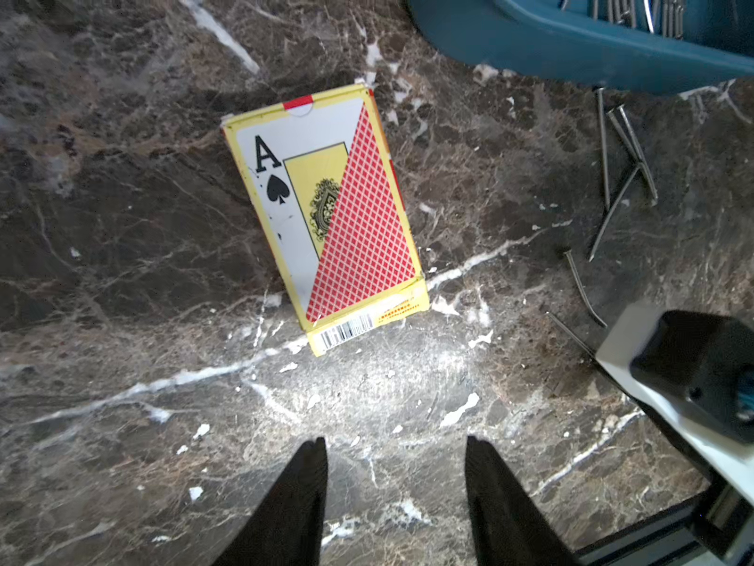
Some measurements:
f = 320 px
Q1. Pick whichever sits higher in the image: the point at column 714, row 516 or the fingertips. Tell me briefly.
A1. The fingertips are higher in the image.

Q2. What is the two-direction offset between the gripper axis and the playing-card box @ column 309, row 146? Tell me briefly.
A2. Move 3.9 cm left and 7.2 cm up.

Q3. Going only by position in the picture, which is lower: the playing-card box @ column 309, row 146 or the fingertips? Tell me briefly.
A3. The fingertips are lower in the picture.

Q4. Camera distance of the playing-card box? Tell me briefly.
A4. The playing-card box sits about 14.0 cm away.

